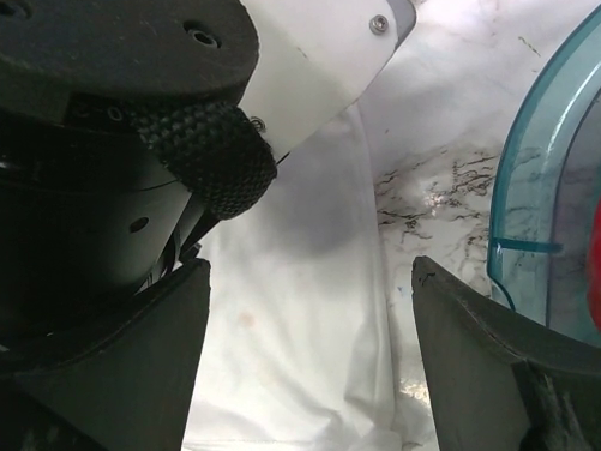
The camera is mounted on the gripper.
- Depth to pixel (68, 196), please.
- 74 mm.
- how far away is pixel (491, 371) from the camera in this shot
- 76 mm.
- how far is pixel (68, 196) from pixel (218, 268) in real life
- 229 mm.
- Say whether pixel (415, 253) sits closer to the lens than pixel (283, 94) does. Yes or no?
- No.
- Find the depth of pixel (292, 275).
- 268 mm.
